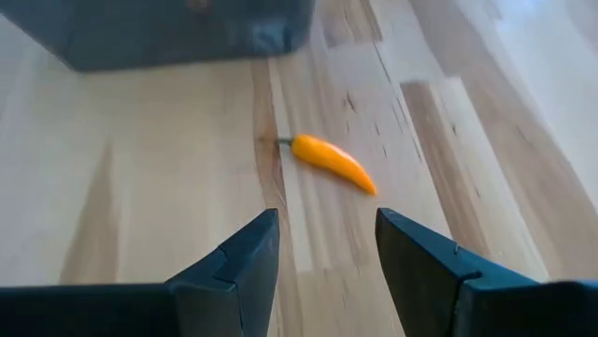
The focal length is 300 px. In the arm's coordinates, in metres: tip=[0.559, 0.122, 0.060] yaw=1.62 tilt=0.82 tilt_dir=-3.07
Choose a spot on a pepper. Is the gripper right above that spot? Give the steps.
Pepper: pixel (312, 150)
Spot straight below the gripper: (327, 252)
Offset right in the picture ≈ -0.007 m
Offset up in the picture ≈ 0.054 m
Picture right, in the arm's axes = (cos(yaw), sin(yaw)) = (cos(1.62), sin(1.62)) = (-0.049, 0.999)
Picture up, in the arm's axes = (-sin(yaw), cos(yaw)) = (-0.999, -0.049)
Move = offset right × picture right + offset up × picture up = -0.007 × (-0.049, 0.999) + 0.054 × (-0.999, -0.049) = (-0.054, -0.010) m
New position = tip + move = (0.559, 0.122) + (-0.054, -0.010) = (0.505, 0.112) m
Length of the move = √((-0.054)² + (-0.010)²) = 0.055 m
Lined up (within 0.02 m)? 0.055 ≥ 0.02, so no
